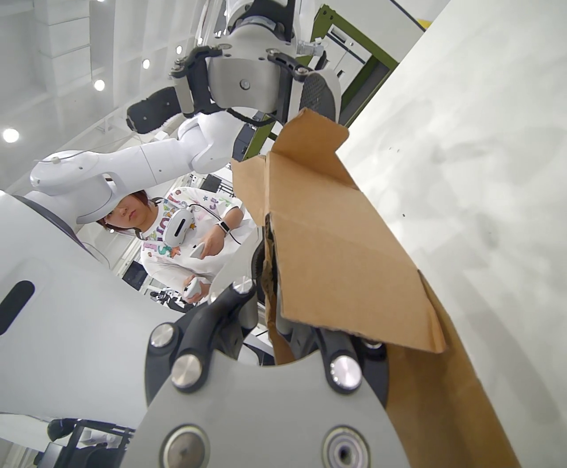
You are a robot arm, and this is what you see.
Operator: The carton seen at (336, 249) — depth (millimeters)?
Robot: 91 mm.
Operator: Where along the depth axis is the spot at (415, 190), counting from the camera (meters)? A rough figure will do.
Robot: 0.26 m.
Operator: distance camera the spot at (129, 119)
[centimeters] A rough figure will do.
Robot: 13 cm.
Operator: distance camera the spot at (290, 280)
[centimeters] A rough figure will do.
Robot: 7 cm.
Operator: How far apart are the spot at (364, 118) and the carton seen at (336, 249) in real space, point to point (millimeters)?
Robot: 450 mm.
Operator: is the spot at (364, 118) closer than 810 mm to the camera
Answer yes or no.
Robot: Yes.
